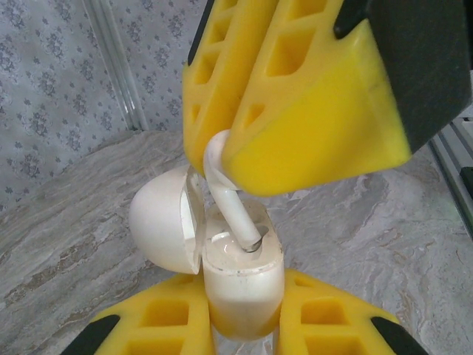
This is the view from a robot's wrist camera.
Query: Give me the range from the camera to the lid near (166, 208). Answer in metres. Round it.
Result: Approximately 0.07 metres.
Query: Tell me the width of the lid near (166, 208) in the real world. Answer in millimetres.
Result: It measures about 19 millimetres.
